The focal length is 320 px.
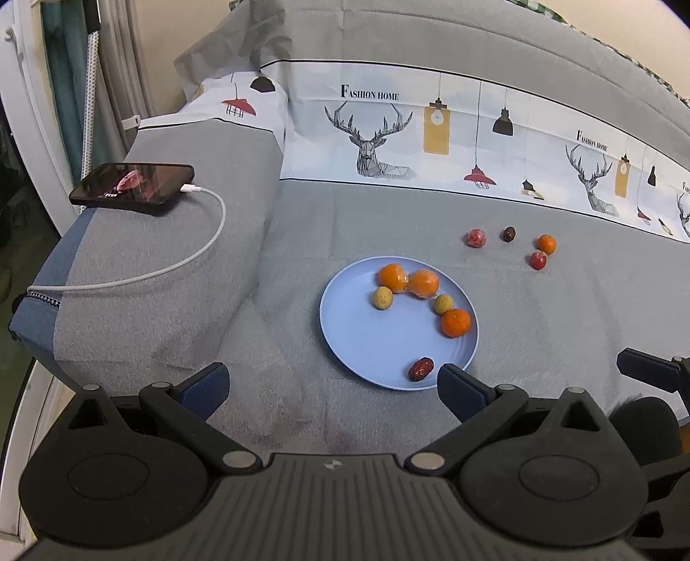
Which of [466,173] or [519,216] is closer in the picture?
[519,216]

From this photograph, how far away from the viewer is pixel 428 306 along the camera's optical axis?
1.371ft

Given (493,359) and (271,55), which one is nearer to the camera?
(493,359)

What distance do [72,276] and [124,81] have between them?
0.79 metres

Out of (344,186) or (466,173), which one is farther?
(466,173)

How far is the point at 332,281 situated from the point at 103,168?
34.5 centimetres

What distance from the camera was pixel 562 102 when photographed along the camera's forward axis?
55.0cm

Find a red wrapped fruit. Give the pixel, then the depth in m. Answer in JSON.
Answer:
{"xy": [475, 237], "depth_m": 0.497}

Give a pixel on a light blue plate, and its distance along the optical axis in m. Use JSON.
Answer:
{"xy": [371, 345], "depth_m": 0.377}

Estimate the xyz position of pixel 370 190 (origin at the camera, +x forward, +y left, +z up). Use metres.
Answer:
(0.593, -0.065, 0.188)

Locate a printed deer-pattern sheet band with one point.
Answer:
[431,130]

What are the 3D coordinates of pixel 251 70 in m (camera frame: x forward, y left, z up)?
(0.602, 0.199, 0.504)

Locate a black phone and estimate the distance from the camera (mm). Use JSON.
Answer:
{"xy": [134, 188], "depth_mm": 290}

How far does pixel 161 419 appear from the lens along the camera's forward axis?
0.07 metres

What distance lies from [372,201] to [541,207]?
1.297 feet

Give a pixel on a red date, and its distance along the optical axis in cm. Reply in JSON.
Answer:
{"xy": [421, 369], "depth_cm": 34.0}

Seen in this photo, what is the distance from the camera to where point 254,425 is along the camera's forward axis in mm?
253

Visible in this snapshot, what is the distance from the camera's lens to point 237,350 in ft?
1.04

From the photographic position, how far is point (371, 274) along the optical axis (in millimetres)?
441

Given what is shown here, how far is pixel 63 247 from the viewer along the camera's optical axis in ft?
0.79

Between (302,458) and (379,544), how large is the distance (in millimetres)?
27

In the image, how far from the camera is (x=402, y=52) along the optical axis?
0.54 metres

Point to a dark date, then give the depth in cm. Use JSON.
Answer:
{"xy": [508, 234], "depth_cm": 51.3}
